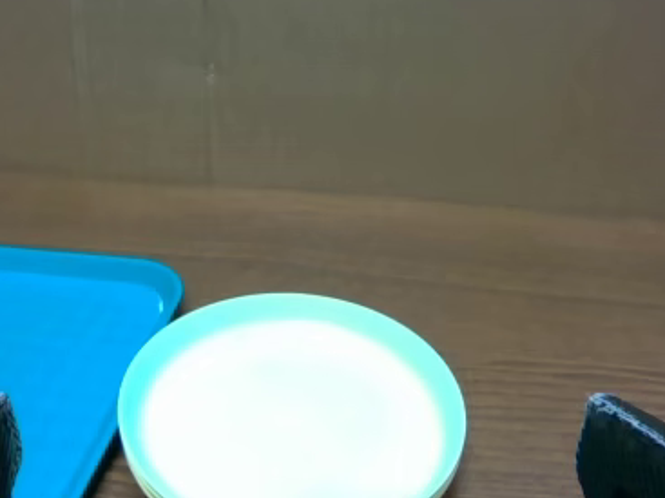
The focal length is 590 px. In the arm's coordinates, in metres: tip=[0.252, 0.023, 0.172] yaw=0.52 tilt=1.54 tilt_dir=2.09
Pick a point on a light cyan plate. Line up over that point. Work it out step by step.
Light cyan plate: pixel (238, 319)
Going straight down, the gripper lands: below the image
Offset right in the image ≈ -0.036 m
Offset up in the image ≈ 0.249 m
Image right, in the arm's axes = (cos(yaw), sin(yaw)) = (cos(0.52), sin(0.52)) = (0.868, 0.497)
Image up, in the arm's axes = (-sin(yaw), cos(yaw)) = (-0.497, 0.868)
Move = offset right × image right + offset up × image up = -0.036 × (0.868, 0.497) + 0.249 × (-0.497, 0.868) = (-0.155, 0.198) m
Goal = tip + move = (0.252, 0.023) + (-0.155, 0.198) = (0.097, 0.221) m
Distance to move = √((-0.155)² + 0.198²) = 0.251 m
Lined up before the move (within 0.02 m)? 0.251 ≥ 0.02, so no
